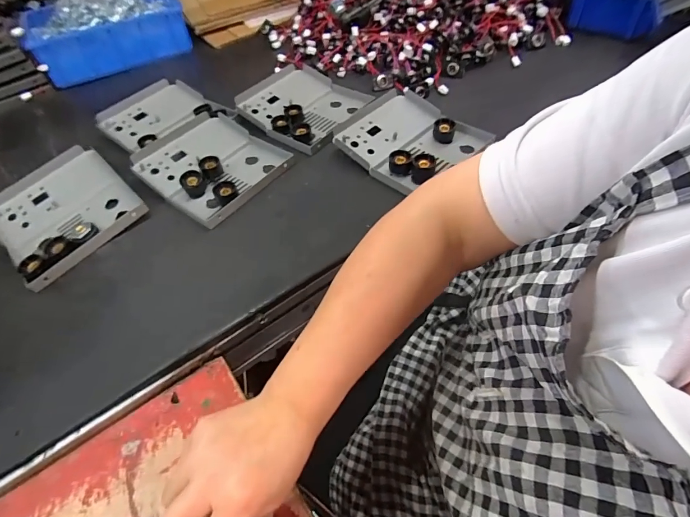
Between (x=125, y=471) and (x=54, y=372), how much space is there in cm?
14.0

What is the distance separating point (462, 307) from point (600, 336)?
0.29 m

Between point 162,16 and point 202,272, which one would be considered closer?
point 202,272

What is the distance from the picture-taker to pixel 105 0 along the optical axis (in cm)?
76.8

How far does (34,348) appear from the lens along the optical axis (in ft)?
1.29

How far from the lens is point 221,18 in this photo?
850 mm

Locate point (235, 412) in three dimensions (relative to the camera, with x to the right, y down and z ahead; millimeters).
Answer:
(-79, 111, 272)

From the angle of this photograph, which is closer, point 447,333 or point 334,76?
point 447,333

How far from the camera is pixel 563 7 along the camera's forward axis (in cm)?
76.6

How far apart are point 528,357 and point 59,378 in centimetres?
43.1

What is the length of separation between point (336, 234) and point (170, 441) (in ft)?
0.87

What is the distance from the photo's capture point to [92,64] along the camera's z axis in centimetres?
76.4

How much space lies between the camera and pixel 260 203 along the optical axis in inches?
19.16

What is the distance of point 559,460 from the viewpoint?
20.6 cm

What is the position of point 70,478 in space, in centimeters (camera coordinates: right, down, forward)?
(-23.6, 18.9, 32.4)

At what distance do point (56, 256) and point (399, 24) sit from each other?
0.68m

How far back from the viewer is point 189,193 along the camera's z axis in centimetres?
50.1

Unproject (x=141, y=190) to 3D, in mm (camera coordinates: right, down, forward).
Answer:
(-274, -92, 507)

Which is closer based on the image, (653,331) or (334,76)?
(653,331)

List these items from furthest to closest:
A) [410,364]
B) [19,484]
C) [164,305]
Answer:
[410,364]
[164,305]
[19,484]

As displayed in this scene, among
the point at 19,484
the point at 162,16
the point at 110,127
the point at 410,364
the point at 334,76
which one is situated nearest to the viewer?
the point at 19,484

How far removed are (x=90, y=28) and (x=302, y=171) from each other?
590 mm

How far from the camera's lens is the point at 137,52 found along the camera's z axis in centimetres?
78.8
